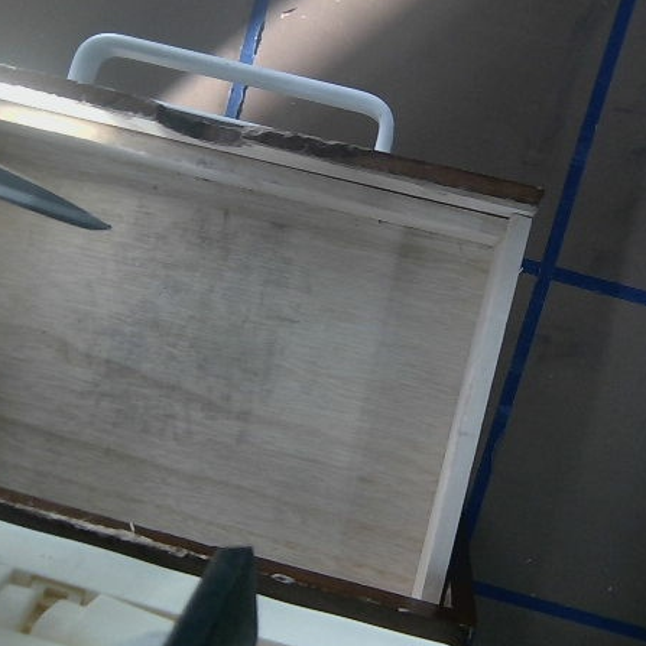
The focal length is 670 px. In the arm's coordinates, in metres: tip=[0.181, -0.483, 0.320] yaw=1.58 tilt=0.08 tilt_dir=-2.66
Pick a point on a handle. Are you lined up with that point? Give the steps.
Handle: at (104, 46)
Where the gripper would land: (444, 408)
Error right in the picture ≈ -0.164 m
Error up in the picture ≈ 0.189 m
Picture right, in the arm's axes = (cos(yaw), sin(yaw)) = (cos(1.58), sin(1.58)) = (-0.009, 1.000)
Picture up, in the arm's axes = (-sin(yaw), cos(yaw)) = (-1.000, -0.009)
Move = error right · picture right + error up · picture up = -0.164 · (-0.009, 1.000) + 0.189 · (-1.000, -0.009) = (-0.188, -0.166) m
Goal = tip + move = (0.181, -0.483) + (-0.188, -0.166) = (-0.007, -0.649) m
Length of the move = √((-0.188)² + (-0.166)²) = 0.251 m
Lined up (within 0.02 m)? 0.251 ≥ 0.02, so no
